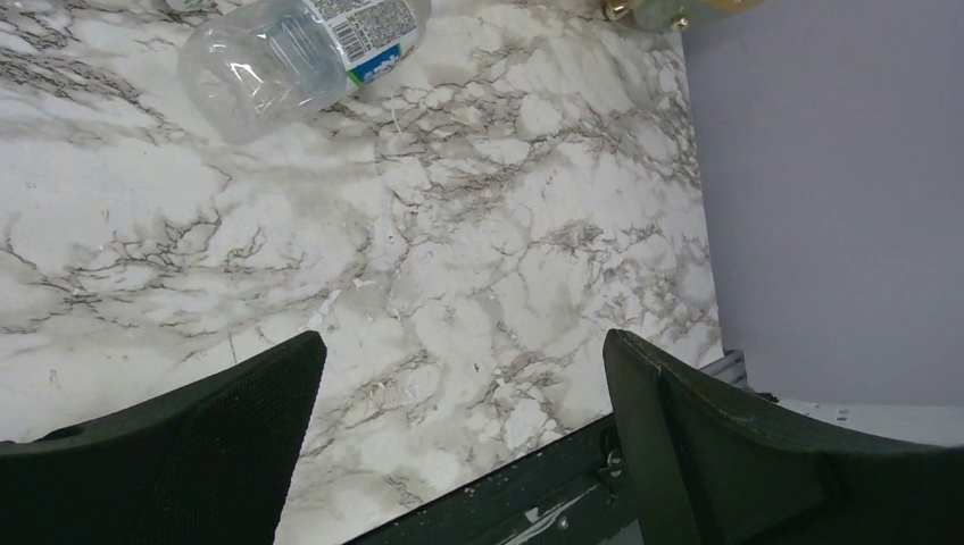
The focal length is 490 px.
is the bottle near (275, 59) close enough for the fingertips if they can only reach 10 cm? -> No
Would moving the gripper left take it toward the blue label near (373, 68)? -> Yes
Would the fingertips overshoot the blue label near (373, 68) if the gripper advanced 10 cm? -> No
